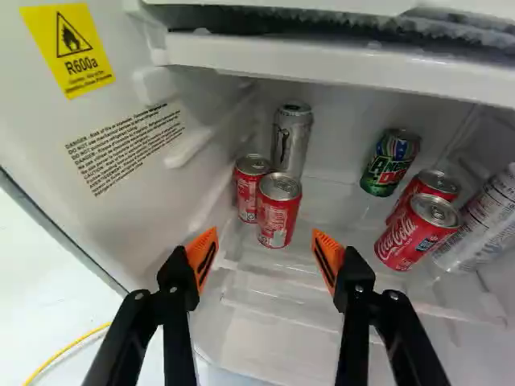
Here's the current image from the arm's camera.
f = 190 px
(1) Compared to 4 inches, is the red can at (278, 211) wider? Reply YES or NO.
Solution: NO
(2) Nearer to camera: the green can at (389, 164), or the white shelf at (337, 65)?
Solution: white shelf
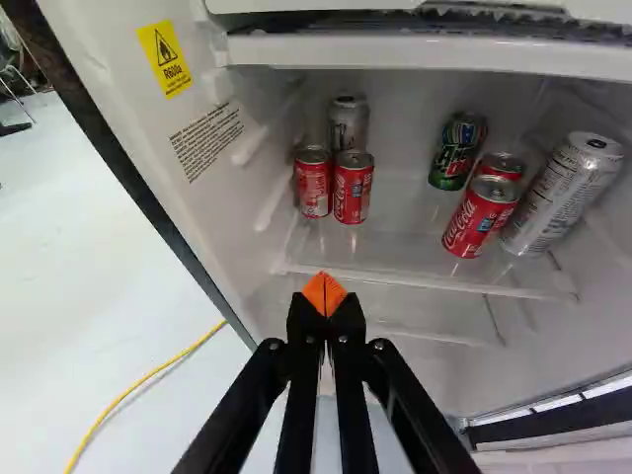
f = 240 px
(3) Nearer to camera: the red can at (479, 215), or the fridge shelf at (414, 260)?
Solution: red can
